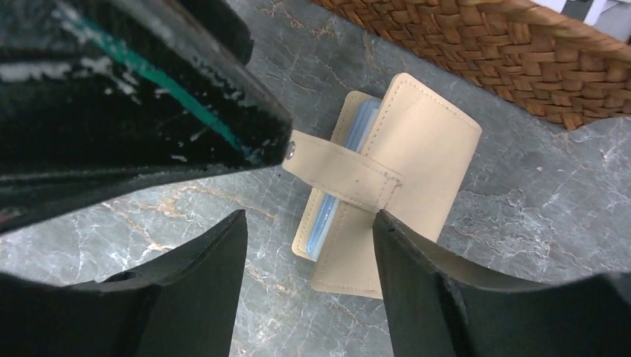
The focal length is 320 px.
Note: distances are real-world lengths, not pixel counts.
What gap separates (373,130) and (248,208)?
97mm

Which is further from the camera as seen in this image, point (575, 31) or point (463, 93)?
point (463, 93)

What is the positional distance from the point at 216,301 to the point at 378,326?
0.438ft

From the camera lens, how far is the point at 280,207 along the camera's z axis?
0.20 m

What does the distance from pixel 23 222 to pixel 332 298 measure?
6.83 inches

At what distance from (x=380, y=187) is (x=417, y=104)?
0.135 feet

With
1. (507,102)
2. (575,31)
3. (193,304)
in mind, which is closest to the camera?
(193,304)

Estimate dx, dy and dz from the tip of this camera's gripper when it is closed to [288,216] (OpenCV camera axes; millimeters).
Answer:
(-14, 6, 48)

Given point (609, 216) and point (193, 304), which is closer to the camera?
point (193, 304)

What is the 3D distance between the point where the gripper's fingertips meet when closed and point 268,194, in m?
0.05

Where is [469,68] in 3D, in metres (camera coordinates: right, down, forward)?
(0.082, -0.058, 0.169)

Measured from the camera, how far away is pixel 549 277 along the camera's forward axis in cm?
19.4

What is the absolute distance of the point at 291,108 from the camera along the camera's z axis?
192mm

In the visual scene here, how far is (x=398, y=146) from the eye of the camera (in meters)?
0.15

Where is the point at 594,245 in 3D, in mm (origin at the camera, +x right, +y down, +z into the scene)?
(169, 39, 192)

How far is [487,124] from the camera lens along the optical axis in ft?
0.62

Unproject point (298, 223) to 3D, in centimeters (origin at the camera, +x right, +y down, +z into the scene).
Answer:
(-0.9, 2.7, 19.7)

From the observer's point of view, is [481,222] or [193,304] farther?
[481,222]

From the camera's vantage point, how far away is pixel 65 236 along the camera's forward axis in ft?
0.67

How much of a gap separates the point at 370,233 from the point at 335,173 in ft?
0.12

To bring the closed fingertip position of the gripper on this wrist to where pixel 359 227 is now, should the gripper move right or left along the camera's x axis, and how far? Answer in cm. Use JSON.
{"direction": "right", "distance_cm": 2.2}

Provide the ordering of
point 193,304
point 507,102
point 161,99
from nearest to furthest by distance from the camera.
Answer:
point 161,99 < point 193,304 < point 507,102

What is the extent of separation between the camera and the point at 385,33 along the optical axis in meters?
0.18

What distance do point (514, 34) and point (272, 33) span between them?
4.93 inches

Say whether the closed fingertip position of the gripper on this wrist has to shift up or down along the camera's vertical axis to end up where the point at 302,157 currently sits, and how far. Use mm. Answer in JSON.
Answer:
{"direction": "up", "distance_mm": 27}

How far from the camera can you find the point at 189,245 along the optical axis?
0.329 ft

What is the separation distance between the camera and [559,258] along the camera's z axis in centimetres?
19.3
